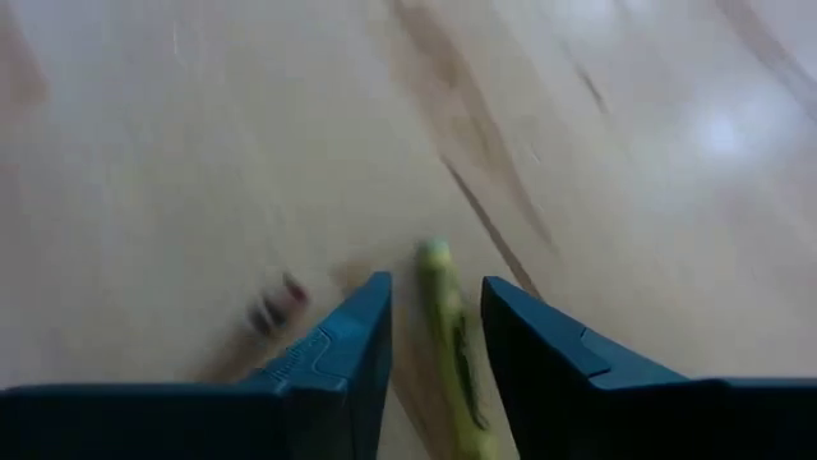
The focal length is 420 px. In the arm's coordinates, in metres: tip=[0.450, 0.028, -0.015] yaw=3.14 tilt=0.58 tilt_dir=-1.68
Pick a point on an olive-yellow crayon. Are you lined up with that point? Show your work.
Olive-yellow crayon: pixel (446, 318)
Where the gripper would land: (448, 300)
Error right in the picture ≈ -0.002 m
Error up in the picture ≈ -0.004 m
Picture right, in the arm's axes = (cos(yaw), sin(yaw)) = (cos(3.14), sin(3.14)) = (-1.000, 0.002)
Picture up, in the arm's axes = (-sin(yaw), cos(yaw)) = (-0.002, -1.000)
Move = error right · picture right + error up · picture up = -0.002 · (-1.000, 0.002) + (-0.004) · (-0.002, -1.000) = (0.002, 0.004) m
Goal = tip + move = (0.450, 0.028) + (0.002, 0.004) = (0.452, 0.032) m
Distance to move = √(0.002² + 0.004²) = 0.004 m
Lined up (within 0.02 m)? 0.004 < 0.02, so yes
